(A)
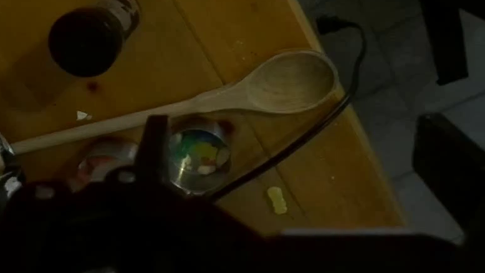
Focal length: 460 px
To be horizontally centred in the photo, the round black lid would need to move right.
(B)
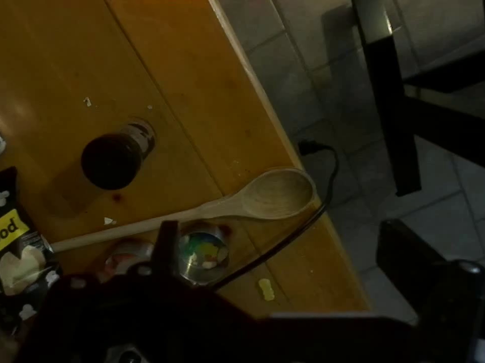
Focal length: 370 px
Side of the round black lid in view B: left.
